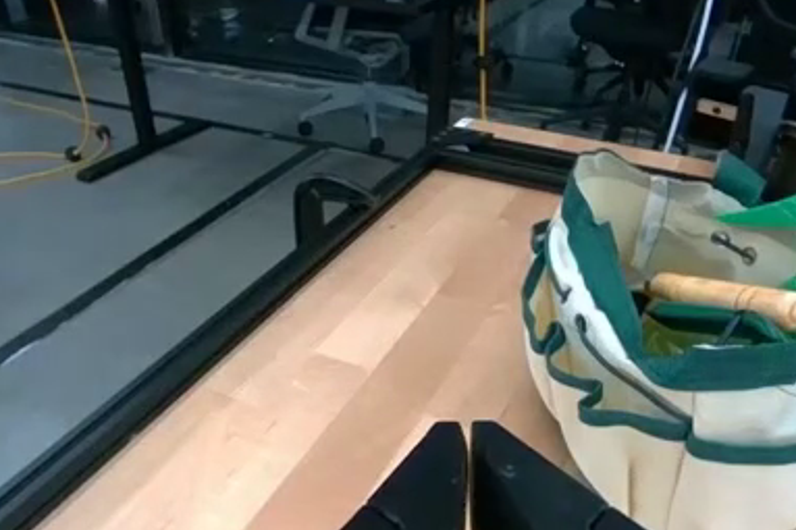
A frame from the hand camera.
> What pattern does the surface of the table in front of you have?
Light wood-grain planks
> In 3D, how far are the fingertips from the wooden handle seen at column 726, row 294? Measure in cm.
24.9 centimetres.
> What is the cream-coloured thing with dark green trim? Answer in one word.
Bag
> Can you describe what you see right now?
A cream and green fabric bag holding a wooden-handled tool sits on a light wooden tabletop, with my black gripper in front and office chairs in the background.
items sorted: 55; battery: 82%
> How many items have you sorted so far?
55 items
